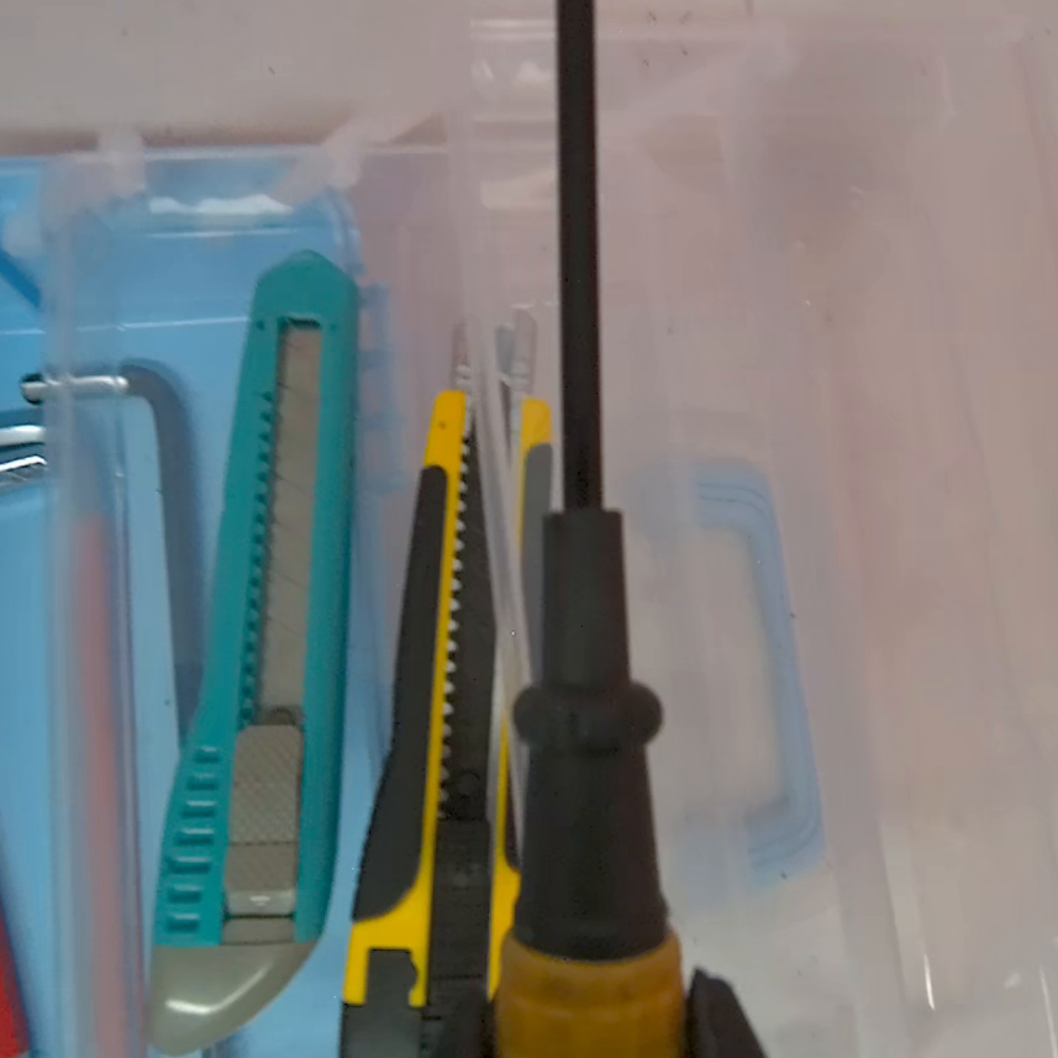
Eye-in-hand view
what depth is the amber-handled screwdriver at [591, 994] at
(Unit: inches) 3.1 inches
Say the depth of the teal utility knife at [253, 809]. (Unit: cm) 16.7 centimeters
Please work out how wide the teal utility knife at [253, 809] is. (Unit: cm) 2.9 centimeters
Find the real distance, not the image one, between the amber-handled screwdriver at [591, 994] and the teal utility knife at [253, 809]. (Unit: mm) 111 millimeters
